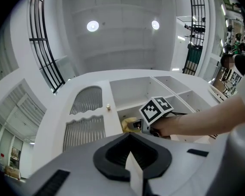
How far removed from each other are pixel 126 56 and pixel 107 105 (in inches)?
144.26

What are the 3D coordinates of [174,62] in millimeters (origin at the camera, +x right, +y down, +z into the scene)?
(3460, -2442, 3229)

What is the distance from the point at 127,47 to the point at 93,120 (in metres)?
3.747

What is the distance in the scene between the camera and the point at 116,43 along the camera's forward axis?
2.635 metres

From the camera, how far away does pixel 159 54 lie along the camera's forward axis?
316.5 cm

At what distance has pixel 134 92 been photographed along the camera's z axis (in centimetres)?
64.9

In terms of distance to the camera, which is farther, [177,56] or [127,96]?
[177,56]

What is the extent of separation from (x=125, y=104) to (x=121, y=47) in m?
3.408

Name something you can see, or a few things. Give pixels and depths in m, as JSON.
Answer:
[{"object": "cloth", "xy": [124, 124], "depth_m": 0.309}]

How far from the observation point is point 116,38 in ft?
8.122

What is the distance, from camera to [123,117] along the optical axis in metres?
0.337

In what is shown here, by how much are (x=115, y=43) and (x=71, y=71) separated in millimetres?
2663

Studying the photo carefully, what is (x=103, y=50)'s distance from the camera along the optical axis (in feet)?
9.071

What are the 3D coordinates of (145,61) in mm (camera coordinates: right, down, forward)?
(1360, -2246, 3447)

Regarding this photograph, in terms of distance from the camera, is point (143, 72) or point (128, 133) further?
point (143, 72)

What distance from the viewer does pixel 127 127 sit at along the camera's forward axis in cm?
30.0

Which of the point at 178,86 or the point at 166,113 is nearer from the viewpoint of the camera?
the point at 166,113

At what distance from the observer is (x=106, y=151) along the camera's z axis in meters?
0.055
